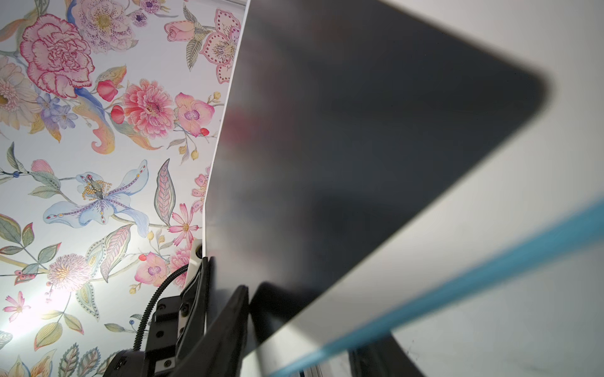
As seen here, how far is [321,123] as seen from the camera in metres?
0.059

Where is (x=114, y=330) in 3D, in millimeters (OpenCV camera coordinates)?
(-488, 380, 573)

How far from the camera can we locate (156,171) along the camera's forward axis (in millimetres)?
546

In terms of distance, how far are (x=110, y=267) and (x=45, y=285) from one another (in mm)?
158

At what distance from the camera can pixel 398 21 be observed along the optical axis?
0.145ft

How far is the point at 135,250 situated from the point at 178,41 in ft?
1.687

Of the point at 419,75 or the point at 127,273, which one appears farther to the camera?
the point at 127,273

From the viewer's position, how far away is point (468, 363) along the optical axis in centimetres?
16.3

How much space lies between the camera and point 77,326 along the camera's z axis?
559mm

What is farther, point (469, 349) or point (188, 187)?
point (188, 187)

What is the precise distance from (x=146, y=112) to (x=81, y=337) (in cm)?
58.8

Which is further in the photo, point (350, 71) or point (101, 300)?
point (101, 300)

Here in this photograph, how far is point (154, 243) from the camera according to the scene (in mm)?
565

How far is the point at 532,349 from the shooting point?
0.426ft

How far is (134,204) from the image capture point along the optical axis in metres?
0.547

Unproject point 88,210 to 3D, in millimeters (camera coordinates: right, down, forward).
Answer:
(-523, 71, 534)

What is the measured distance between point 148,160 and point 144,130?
0.070m

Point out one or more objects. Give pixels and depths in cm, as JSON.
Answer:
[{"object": "screen", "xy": [359, 147], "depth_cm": 5.0}]
